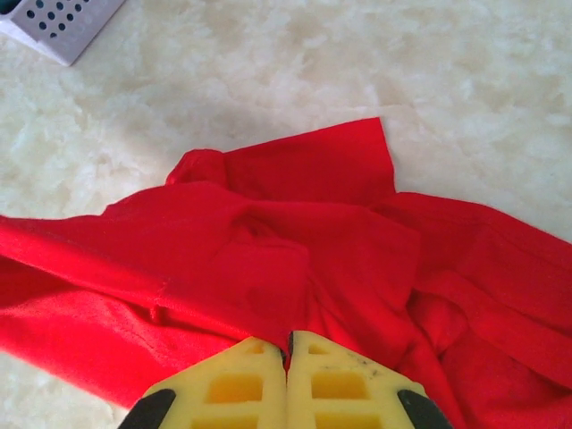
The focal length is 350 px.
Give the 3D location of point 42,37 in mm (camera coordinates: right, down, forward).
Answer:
(-268, -199, 383)

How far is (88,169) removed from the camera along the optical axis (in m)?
0.376

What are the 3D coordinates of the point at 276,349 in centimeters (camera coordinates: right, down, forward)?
(-0.2, 3.0, 8.0)

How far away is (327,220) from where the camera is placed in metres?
0.255

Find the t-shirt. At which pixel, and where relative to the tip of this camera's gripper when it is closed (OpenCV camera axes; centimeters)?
(294, 231), offset (0.5, -2.6, 15.4)

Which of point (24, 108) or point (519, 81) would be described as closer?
point (519, 81)

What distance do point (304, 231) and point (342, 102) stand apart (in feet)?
0.522

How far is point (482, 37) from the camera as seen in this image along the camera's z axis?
0.334 m

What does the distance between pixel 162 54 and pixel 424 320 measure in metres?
0.391

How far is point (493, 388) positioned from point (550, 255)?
0.110 metres

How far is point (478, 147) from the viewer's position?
304 mm

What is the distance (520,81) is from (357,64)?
14.8cm

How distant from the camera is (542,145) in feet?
0.964

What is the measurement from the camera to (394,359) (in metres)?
0.231

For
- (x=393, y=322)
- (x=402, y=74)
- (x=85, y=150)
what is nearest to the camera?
(x=393, y=322)

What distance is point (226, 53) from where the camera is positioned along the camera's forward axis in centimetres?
38.7

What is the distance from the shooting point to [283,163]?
0.329 meters

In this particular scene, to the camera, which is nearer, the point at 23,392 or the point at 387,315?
the point at 387,315
